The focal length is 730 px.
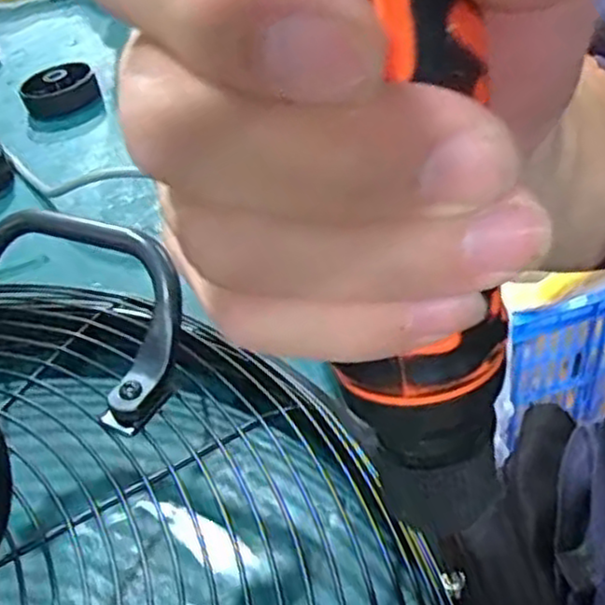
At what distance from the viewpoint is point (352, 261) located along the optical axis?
4.78 inches

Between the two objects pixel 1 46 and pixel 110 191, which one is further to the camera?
pixel 1 46

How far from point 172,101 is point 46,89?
1.854ft

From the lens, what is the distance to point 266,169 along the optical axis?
0.112m

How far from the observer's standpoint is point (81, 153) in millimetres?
558

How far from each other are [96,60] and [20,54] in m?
0.099

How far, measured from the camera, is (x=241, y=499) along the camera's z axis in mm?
305

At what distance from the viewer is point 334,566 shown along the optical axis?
0.930 ft

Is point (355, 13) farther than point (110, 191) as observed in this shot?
No

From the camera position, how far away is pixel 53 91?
614mm

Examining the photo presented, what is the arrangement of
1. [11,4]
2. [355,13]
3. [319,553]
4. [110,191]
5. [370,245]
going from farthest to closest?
[11,4]
[110,191]
[319,553]
[370,245]
[355,13]

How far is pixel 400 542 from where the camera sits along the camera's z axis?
0.284 metres

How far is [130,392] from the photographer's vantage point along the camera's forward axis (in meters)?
0.252

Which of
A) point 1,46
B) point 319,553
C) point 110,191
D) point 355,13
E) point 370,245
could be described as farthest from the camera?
point 1,46

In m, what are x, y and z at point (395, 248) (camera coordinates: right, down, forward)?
(0.015, -0.009, 0.121)

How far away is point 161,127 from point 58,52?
0.694 meters

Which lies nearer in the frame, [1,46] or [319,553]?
[319,553]

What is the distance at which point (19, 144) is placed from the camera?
58.2cm

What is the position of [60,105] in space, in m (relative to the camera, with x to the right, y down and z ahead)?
(-0.205, -0.167, 0.610)

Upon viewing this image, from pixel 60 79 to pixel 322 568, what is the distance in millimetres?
496

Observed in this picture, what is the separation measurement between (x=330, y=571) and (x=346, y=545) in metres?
0.011

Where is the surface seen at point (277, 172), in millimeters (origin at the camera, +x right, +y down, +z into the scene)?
(-4, -20, 111)

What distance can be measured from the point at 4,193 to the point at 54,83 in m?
0.144
